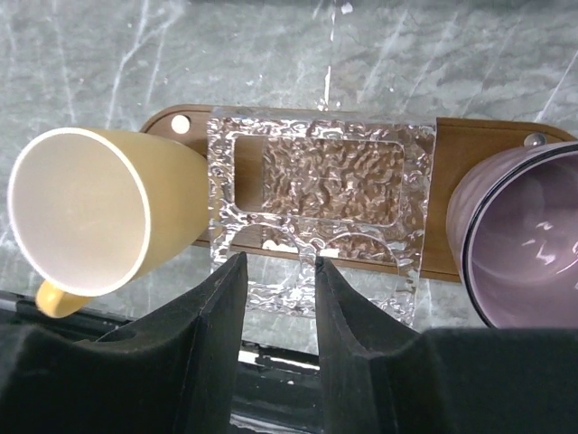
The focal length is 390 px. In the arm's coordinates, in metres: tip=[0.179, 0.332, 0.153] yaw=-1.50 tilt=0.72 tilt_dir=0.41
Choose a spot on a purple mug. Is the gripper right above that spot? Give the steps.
Purple mug: at (559, 210)
Where the gripper would land: (304, 240)
Error right in the image ~ 0.130 m
Error up in the image ~ 0.006 m
Image right, in the arm's axes = (cos(yaw), sin(yaw)) = (cos(-1.50), sin(-1.50)) = (0.071, -0.997)
Image up, in the arm's axes = (-sin(yaw), cos(yaw)) = (0.997, 0.071)
Move = error right * image right + error up * image up = 0.130 * (0.071, -0.997) + 0.006 * (0.997, 0.071) = (0.015, -0.129) m
New position = tip + move = (0.179, 0.332) + (0.015, -0.129) = (0.194, 0.203) m
Length of the move = sqrt(0.015**2 + (-0.129)**2) = 0.130 m
Lined up (within 0.02 m)? 0.130 >= 0.02, so no
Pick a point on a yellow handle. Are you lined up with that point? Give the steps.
Yellow handle: at (60, 303)
Where the gripper would land: (304, 240)
Error right in the image ~ -0.134 m
Error up in the image ~ -0.042 m
Image right, in the arm's axes = (cos(yaw), sin(yaw)) = (cos(-1.50), sin(-1.50)) = (0.071, -0.997)
Image up, in the arm's axes = (-sin(yaw), cos(yaw)) = (0.997, 0.071)
Move = error right * image right + error up * image up = -0.134 * (0.071, -0.997) + (-0.042) * (0.997, 0.071) = (-0.051, 0.131) m
New position = tip + move = (0.179, 0.332) + (-0.051, 0.131) = (0.128, 0.463) m
Length of the move = sqrt((-0.051)**2 + 0.131**2) = 0.141 m
Lined up (within 0.02 m)? 0.141 >= 0.02, so no
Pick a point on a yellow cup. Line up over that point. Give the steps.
Yellow cup: at (107, 187)
Where the gripper would land: (304, 240)
Error right in the image ~ -0.133 m
Error up in the image ~ 0.017 m
Image right, in the arm's axes = (cos(yaw), sin(yaw)) = (cos(-1.50), sin(-1.50)) = (0.071, -0.997)
Image up, in the arm's axes = (-sin(yaw), cos(yaw)) = (0.997, 0.071)
Move = error right * image right + error up * image up = -0.133 * (0.071, -0.997) + 0.017 * (0.997, 0.071) = (0.008, 0.134) m
New position = tip + move = (0.179, 0.332) + (0.008, 0.134) = (0.187, 0.466) m
Length of the move = sqrt(0.008**2 + 0.134**2) = 0.134 m
Lined up already (within 0.02 m)? 0.134 >= 0.02, so no
